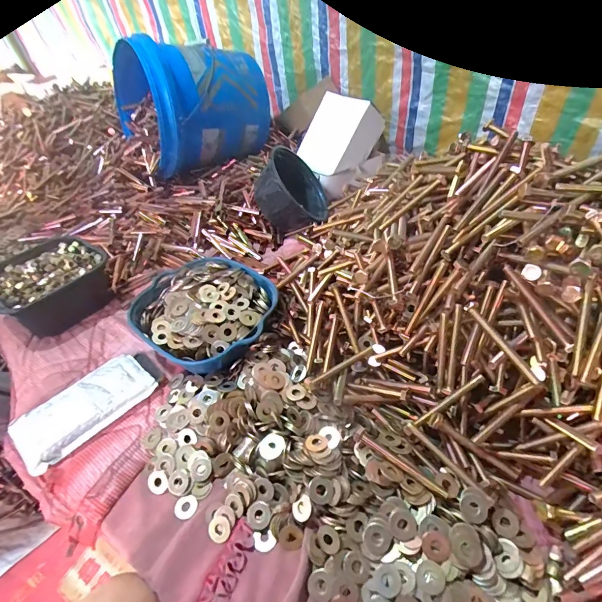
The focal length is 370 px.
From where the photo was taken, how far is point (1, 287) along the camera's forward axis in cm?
56.3

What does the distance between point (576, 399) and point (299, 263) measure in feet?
1.314

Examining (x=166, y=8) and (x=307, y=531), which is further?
(x=166, y=8)

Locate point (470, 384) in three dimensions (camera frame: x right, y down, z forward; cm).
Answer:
(18.6, 9.1, 40.8)

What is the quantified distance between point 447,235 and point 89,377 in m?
0.512

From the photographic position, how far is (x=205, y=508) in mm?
409

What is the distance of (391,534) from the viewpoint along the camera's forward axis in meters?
0.350

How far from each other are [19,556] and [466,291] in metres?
1.012

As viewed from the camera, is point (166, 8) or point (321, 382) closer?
point (321, 382)

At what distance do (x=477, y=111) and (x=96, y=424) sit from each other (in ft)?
3.174

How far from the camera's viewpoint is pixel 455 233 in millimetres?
449

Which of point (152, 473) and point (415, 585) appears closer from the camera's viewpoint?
point (415, 585)

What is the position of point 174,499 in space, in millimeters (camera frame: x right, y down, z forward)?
(-144, 225, 423)

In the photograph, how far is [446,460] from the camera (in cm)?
40.4

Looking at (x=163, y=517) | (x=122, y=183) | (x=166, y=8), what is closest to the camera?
(x=163, y=517)

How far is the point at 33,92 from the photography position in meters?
2.095

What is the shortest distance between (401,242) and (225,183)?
47.7 centimetres

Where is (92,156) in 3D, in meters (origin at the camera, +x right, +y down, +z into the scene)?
(-0.531, -0.368, 0.949)

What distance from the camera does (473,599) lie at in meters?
0.332

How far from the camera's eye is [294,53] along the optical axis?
1.021 m

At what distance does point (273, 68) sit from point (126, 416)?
1.046 metres

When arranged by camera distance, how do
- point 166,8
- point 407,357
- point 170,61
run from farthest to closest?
point 166,8, point 170,61, point 407,357

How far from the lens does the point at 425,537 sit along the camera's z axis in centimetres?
34.5
